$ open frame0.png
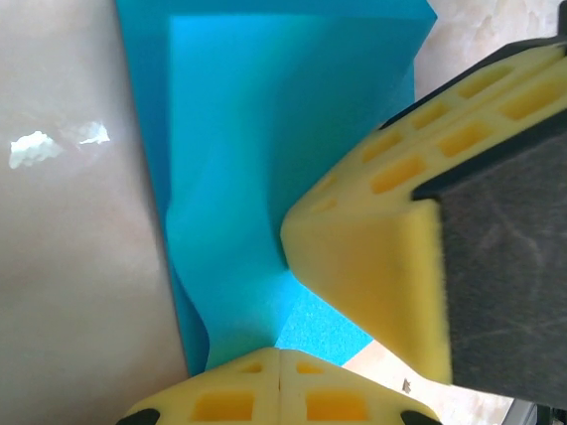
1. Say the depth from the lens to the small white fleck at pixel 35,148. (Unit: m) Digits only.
0.056
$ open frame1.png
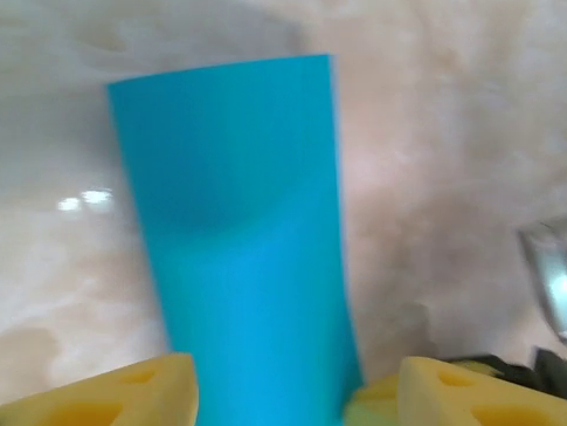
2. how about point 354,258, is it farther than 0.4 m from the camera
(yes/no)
no
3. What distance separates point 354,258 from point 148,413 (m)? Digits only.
0.141
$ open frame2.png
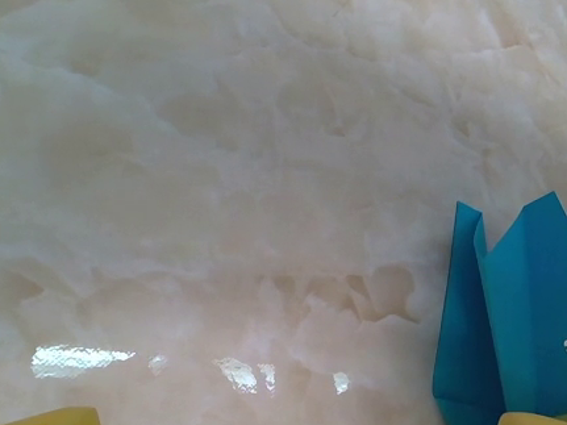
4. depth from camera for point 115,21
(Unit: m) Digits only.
0.198
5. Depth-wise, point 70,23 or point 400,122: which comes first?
point 70,23
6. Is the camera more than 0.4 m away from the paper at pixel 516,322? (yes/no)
no
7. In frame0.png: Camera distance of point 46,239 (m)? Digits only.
0.058
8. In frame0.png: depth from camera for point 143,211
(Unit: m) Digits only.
0.069
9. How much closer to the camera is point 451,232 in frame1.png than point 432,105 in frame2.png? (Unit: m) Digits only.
0.049
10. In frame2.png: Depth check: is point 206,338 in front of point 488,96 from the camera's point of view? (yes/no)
yes
